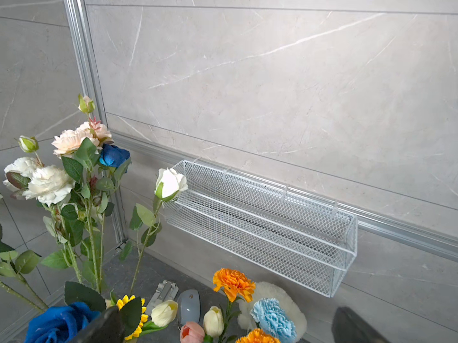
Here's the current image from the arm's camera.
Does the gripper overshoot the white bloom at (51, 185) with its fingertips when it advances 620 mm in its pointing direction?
Yes.
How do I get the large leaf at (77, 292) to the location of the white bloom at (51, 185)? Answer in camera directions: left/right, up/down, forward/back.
143 mm to the left, then 106 mm up, then 139 mm forward.
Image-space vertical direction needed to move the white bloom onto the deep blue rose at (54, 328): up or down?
Down.
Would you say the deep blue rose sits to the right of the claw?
No.
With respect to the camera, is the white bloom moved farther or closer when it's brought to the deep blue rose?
Closer.
